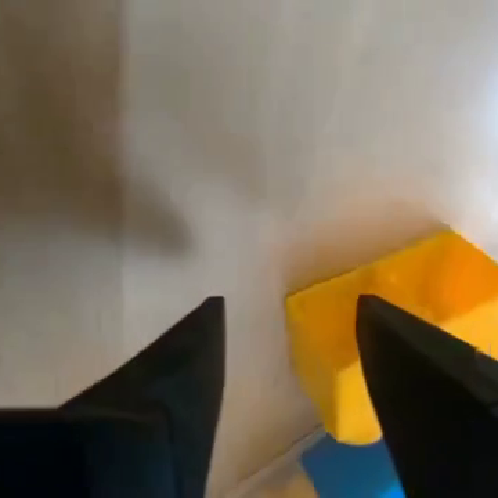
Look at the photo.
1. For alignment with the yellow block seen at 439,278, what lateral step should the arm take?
1.9 in right
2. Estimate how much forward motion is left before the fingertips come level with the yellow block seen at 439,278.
1.2 in
